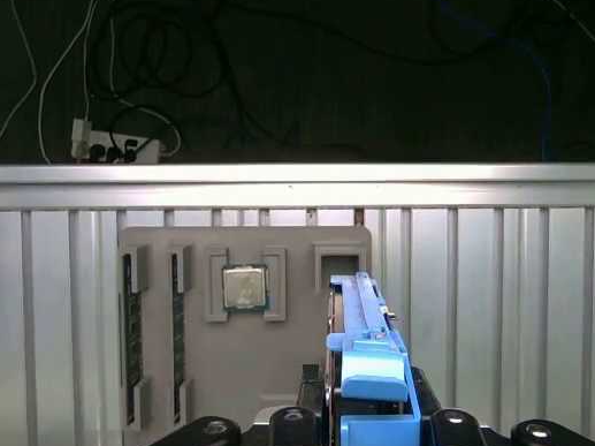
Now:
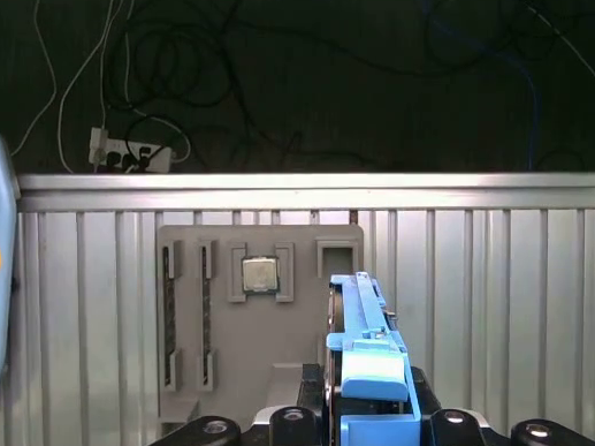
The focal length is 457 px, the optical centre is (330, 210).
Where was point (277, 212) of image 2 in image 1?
[266, 211]
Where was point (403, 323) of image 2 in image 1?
[420, 342]
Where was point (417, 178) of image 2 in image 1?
[436, 169]
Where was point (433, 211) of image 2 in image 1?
[455, 209]
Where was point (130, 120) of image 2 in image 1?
[115, 111]
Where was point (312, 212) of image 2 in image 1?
[309, 211]
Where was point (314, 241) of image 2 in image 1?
[311, 246]
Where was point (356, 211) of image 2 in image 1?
[362, 210]
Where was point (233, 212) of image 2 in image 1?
[212, 211]
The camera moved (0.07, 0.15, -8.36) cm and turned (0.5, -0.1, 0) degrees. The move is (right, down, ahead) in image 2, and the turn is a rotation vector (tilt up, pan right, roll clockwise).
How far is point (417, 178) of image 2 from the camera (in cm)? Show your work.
Same point in image 1: (436, 169)
Lens distortion: small
Without the rotation = (436, 169) rotated by (-0.5, 0.1, 0) degrees = (437, 173)
Parallax in x = 437 − 417 = 20 px
Pixels from centre = 437 − 330 = 107 px
Depth = (focal length × move right − pixels from centre × move ahead) ÷ parallax = (457 × 0.07 − 107 × (-8.36)) ÷ 20 = (31.99 − (-894.52)) ÷ 20 = 926.51 ÷ 20 = 46.3 cm
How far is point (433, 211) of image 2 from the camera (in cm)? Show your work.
Same point in image 1: (455, 209)
Lens distortion: small
Without the rotation = (455, 209) rotated by (-0.5, 0.1, 0) degrees = (456, 213)
Parallax in x = 456 − 433 = 23 px
Pixels from centre = 456 − 330 = 126 px
Depth = (focal length × move right − pixels from centre × move ahead) ÷ parallax = (457 × 0.07 − 126 × (-8.36)) ÷ 23 = (31.99 − (-1053.36)) ÷ 23 = 1085.35 ÷ 23 = 47.2 cm
